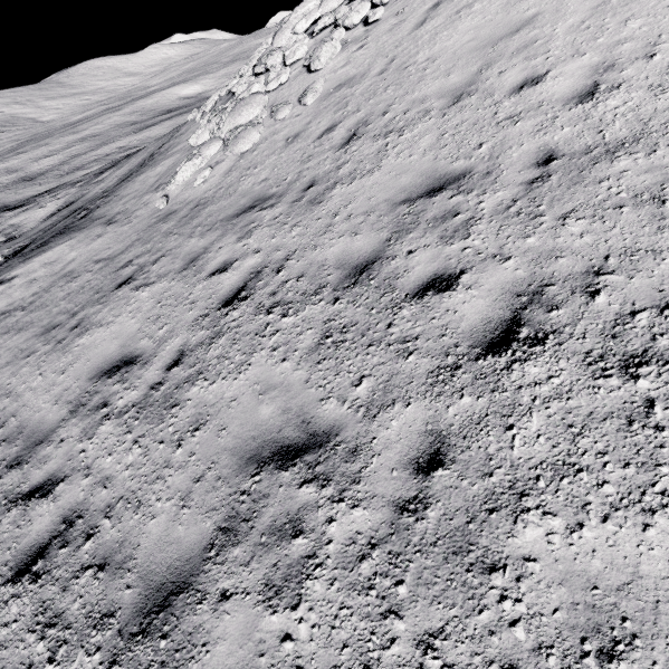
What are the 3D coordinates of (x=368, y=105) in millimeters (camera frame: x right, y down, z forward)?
(737, -5000, 7879)

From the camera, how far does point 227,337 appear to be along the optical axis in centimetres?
527

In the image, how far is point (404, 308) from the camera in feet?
13.6

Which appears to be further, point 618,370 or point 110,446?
point 110,446

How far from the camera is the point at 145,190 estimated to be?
13348mm

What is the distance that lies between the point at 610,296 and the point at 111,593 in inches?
217

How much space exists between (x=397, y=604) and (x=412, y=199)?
4918mm

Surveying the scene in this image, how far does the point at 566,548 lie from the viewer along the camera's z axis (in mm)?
2298

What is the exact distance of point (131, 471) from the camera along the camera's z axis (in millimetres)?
4470

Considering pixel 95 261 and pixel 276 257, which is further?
pixel 95 261

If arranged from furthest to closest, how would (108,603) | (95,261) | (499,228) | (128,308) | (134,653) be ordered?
(95,261) > (128,308) > (499,228) > (108,603) > (134,653)

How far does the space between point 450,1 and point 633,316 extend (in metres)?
9.73

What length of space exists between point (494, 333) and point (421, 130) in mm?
4646

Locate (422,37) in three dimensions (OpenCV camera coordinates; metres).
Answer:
(2.06, -6.90, 8.38)

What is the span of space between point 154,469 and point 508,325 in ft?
14.2

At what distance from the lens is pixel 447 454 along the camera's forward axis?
9.72ft

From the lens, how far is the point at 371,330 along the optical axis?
4172 mm

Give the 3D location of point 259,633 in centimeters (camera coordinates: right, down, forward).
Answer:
(-58, 233, 276)

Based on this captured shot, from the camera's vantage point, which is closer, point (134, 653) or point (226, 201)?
point (134, 653)

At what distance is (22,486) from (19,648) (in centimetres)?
233

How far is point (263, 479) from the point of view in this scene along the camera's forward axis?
141 inches

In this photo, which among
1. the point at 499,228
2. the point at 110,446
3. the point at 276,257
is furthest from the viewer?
the point at 276,257

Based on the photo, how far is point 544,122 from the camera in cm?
507
